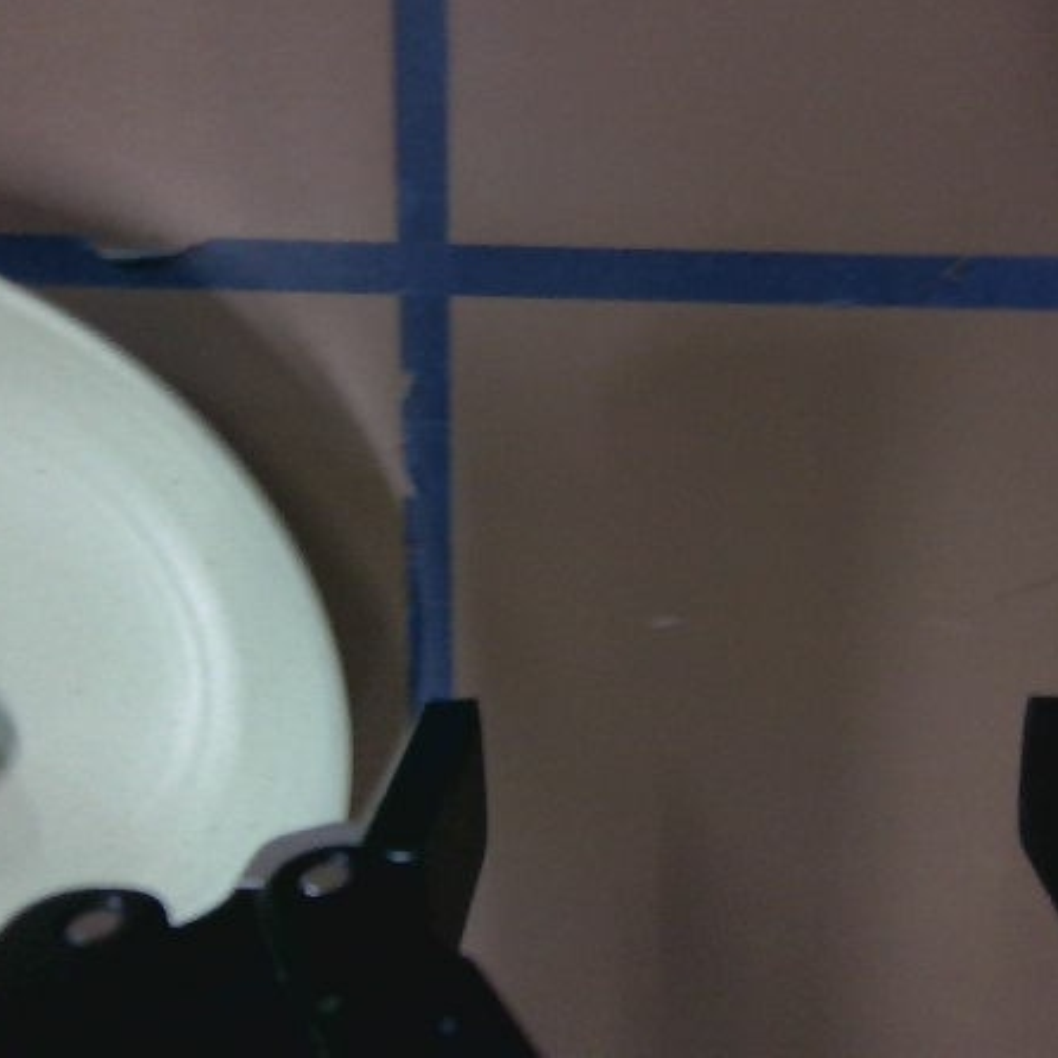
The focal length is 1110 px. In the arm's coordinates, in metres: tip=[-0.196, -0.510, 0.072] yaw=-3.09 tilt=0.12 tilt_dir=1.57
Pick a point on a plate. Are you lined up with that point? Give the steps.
Plate: pixel (107, 606)
Going straight down, the gripper lands at: (736, 556)
Offset right in the image ~ -0.129 m
Offset up in the image ~ -0.006 m
Image right, in the arm's axes = (cos(yaw), sin(yaw)) = (cos(-3.09), sin(-3.09)) = (-0.999, -0.052)
Image up, in the arm's axes = (-sin(yaw), cos(yaw)) = (0.052, -0.999)
Move = offset right * image right + offset up * image up = -0.129 * (-0.999, -0.052) + (-0.006) * (0.052, -0.999) = (0.129, 0.013) m
New position = tip + move = (-0.196, -0.510) + (0.129, 0.013) = (-0.067, -0.497) m
Length of the move = sqrt(0.129**2 + 0.013**2) = 0.130 m
Lined up (within 0.02 m)? 0.130 >= 0.02, so no
